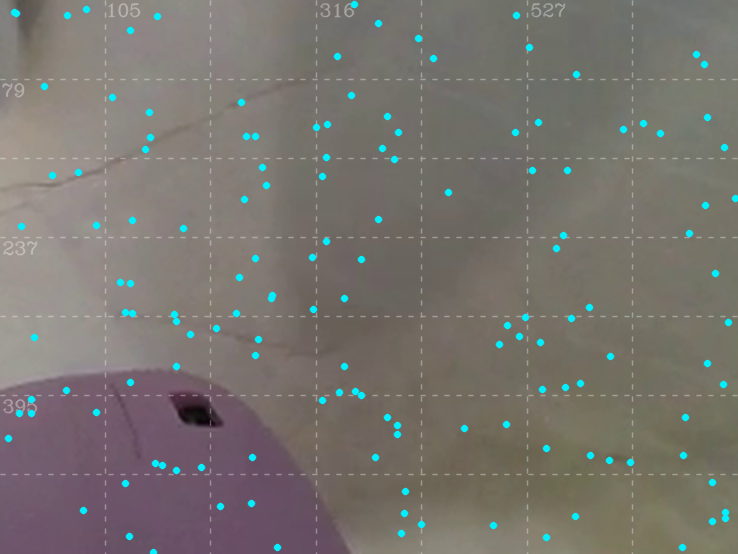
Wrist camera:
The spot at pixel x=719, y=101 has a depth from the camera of 3 in.
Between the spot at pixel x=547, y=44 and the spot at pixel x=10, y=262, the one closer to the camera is the spot at pixel x=547, y=44.
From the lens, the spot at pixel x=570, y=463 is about 4 in away.
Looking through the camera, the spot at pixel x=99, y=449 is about 3 in away.
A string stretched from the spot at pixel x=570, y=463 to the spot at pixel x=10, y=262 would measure 3 in.
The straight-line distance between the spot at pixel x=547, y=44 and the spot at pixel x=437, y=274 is 1 in.
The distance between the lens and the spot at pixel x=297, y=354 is 4 in.
